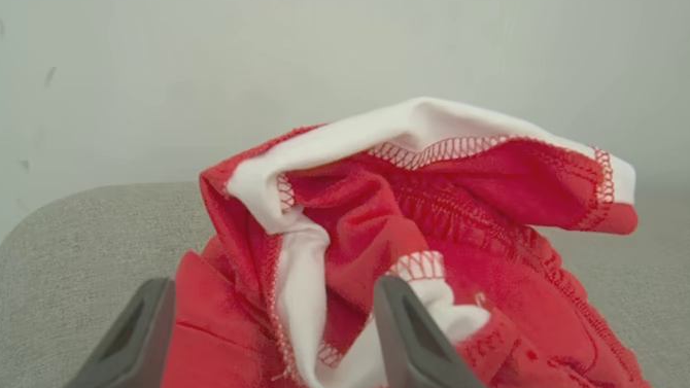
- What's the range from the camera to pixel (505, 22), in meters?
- Around 0.476 meters
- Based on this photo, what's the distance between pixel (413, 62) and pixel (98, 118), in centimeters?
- Around 28.2 centimeters
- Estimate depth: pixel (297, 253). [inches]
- Around 5.2 inches
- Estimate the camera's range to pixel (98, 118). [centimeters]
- Around 43.8 centimeters
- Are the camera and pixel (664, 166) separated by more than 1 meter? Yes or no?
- No
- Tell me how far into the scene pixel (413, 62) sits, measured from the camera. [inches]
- Around 18.9 inches
